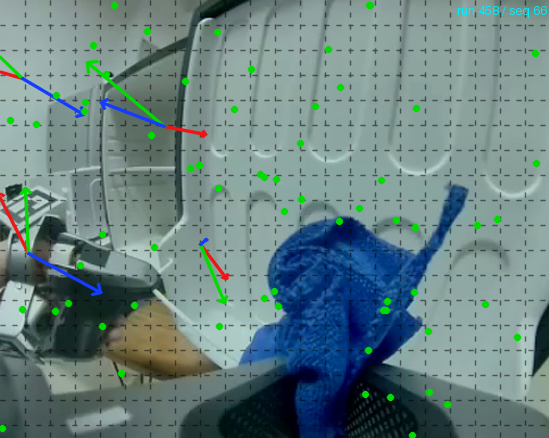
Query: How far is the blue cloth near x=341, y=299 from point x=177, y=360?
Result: 12.6 in
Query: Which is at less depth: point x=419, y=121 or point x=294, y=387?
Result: point x=294, y=387
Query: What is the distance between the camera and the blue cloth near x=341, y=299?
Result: 3.1 in
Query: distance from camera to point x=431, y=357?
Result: 4.4 in
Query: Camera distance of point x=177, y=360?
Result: 10.7 in
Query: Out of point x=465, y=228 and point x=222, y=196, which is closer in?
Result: point x=465, y=228
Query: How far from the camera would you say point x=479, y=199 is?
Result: 3.4 in
